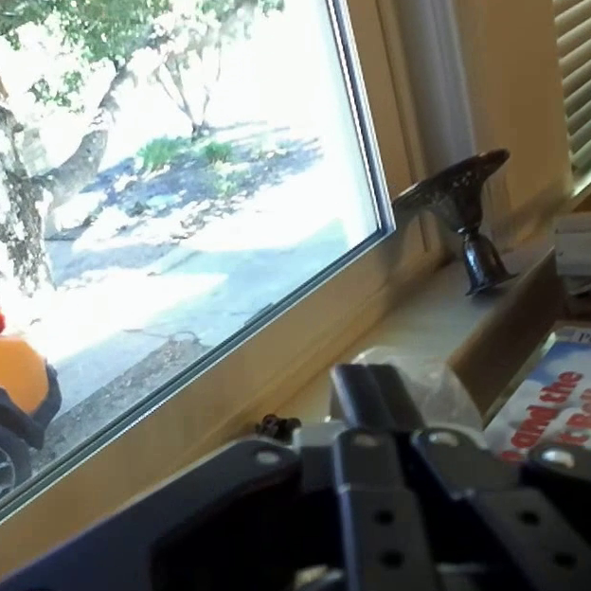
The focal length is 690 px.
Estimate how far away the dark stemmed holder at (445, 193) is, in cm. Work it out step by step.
Physical size ≈ 9.5 cm
Opposite edges: (444, 169), (499, 283)
Apparent size = √((499 − 444)² + (283 − 169)²) = 127 px
Distance from the camera = focal length × physical size / apparent size = 690 × 9.5 / 127 = 51.6 cm
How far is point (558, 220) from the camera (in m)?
0.501
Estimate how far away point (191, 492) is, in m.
0.109
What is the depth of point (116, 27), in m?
0.422
